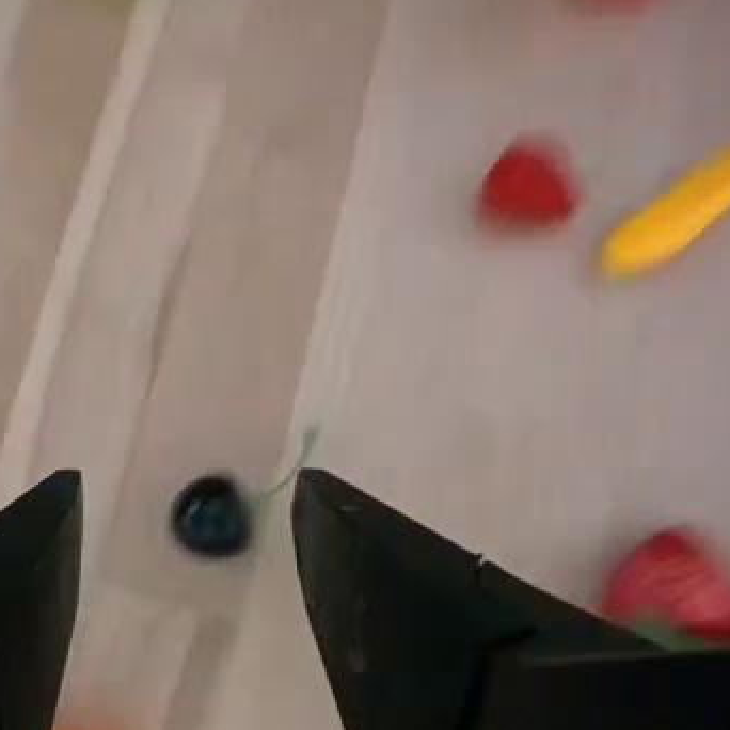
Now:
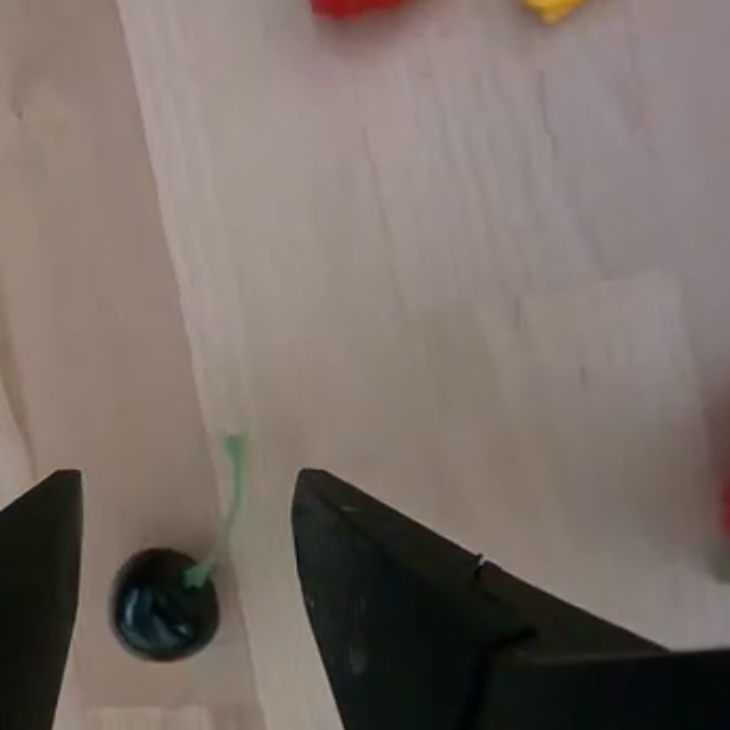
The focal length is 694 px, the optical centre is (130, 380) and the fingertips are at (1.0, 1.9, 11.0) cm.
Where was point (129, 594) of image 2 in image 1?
[197, 497]
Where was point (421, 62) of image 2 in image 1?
[524, 261]
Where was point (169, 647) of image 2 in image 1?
[212, 543]
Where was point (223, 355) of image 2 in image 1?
[325, 377]
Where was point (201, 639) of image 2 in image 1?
[238, 546]
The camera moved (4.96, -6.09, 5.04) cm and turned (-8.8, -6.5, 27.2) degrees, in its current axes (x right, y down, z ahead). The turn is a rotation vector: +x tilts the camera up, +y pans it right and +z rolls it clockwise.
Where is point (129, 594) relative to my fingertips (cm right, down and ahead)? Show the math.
Match in image 1: (197, 497)
Lens distortion: small
Corrected for the turn = (197, 497) rotated by (8.8, 6.5, -27.2) degrees = (296, 332)
Shift in y = 332 − 594 = -262 px
Pixels from centre = 332 − 380 = -48 px
Depth = (focal length × move down − pixels from centre × move ahead) / shift = (694 × (-6.09) − (-48) × 5.04) / (-262) = (-4226.46 − (-241.92)) / (-262) = -3984.54 / (-262) = 15.2 cm
Right of the camera = (x − centre x) × depth / focal length = (129 − 130) × 15.2 / 694 = 0.0 cm
Down from the camera = (y − centre y) × depth / focal length = (594 − 380) × 15.2 / 694 = 4.7 cm
Offset = (right, down, depth) − fingertips = (0.0, 4.7, 15.2) − (1.0, 1.9, 11.0) = (-1.0, 2.8, 4.2) cm
If I closed now, would that point be between the fingertips? no
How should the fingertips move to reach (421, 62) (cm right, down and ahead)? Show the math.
Match in image 1: (524, 261)
Lens distortion: small
Corrected for the turn = (524, 261) rotated by (8.8, 6.5, -27.2) degrees = (521, -75)
Shift in y = -75 − 62 = -137 px
Pixels from centre = -75 − 380 = -455 px
Depth = (focal length × move down − pixels from centre × move ahead) / shift = (694 × (-6.09) − (-455) × 5.04) / (-137) = (-4226.46 − (-2293.2)) / (-137) = -1933.26 / (-137) = 14.1 cm
Right of the camera = (x − centre x) × depth / focal length = (421 − 130) × 14.1 / 694 = 5.9 cm
Down from the camera = (y − centre y) × depth / focal length = (62 − 380) × 14.1 / 694 = -6.5 cm
Offset = (right, down, depth) − fingertips = (5.9, -6.5, 14.1) − (1.0, 1.9, 11.0) = (4.9, -8.4, 3.1) cm
If I closed now, would that point be between the fingertips? no
